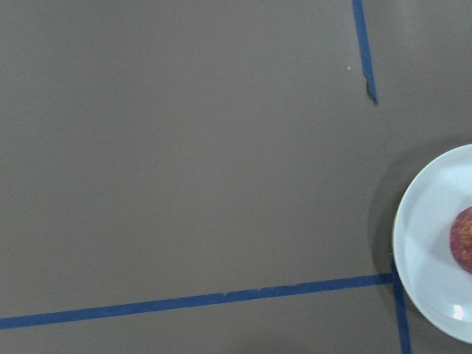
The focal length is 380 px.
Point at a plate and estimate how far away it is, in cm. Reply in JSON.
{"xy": [436, 283], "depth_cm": 36.5}
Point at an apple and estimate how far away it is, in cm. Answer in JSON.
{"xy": [460, 232], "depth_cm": 36.4}
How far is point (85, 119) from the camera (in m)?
0.38
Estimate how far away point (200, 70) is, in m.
0.39
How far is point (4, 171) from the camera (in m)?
0.37
